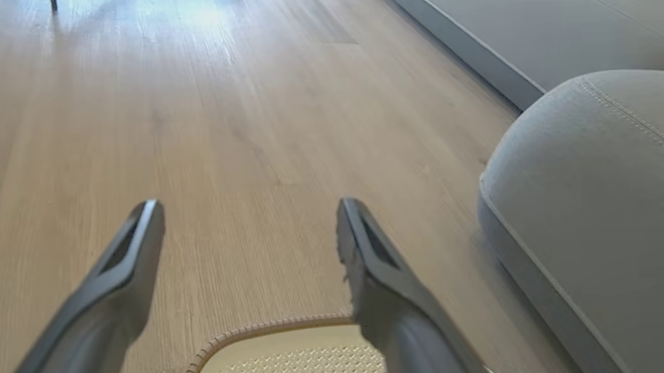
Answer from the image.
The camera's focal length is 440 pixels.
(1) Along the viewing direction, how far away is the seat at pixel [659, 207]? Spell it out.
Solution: Fifty-two centimetres.
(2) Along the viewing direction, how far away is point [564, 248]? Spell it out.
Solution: Sixty-two centimetres.
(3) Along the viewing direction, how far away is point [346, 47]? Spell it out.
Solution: One hundred thirty-one centimetres.
